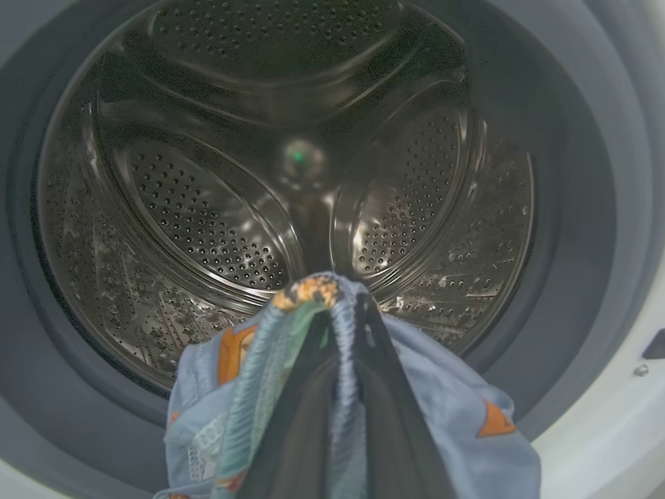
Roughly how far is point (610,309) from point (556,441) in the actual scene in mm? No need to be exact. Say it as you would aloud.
One hundred five millimetres

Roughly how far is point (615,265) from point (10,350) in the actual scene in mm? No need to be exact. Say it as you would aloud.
Two hundred sixty-seven millimetres

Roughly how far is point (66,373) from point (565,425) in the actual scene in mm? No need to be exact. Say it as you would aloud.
Two hundred ninety millimetres

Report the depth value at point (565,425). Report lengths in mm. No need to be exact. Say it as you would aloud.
One hundred eighty-four millimetres

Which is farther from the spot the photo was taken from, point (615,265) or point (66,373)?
Point (66,373)

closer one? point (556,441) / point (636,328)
Point (636,328)

